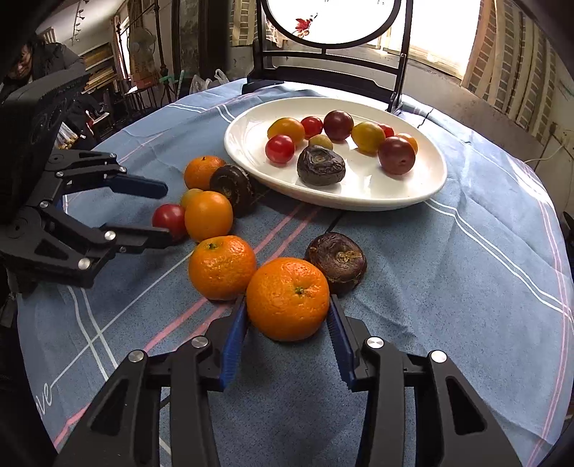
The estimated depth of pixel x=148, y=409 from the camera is 4 centimetres.
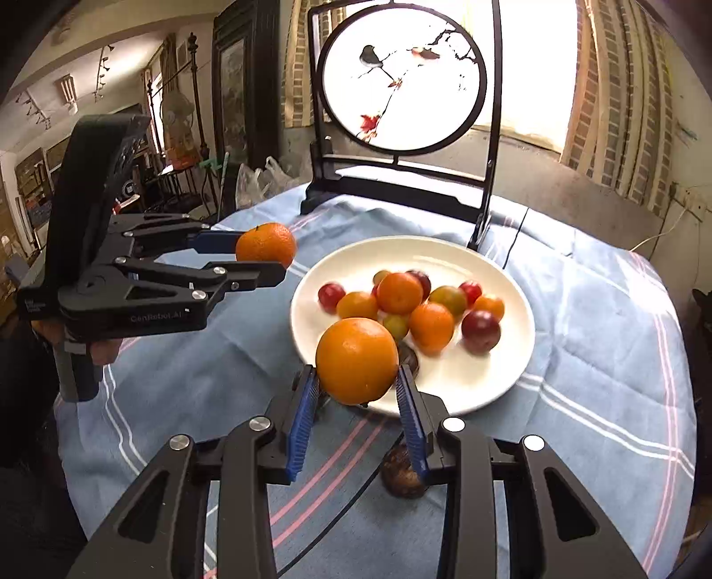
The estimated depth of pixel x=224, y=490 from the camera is 5 centimetres.
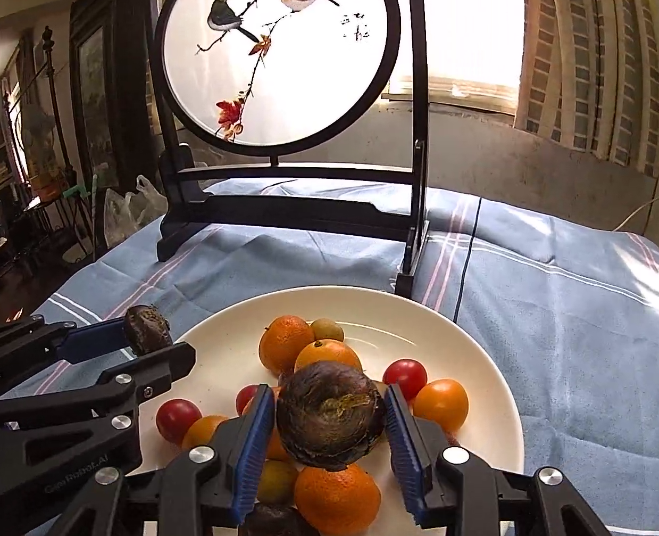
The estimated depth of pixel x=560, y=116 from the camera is 59 centimetres.
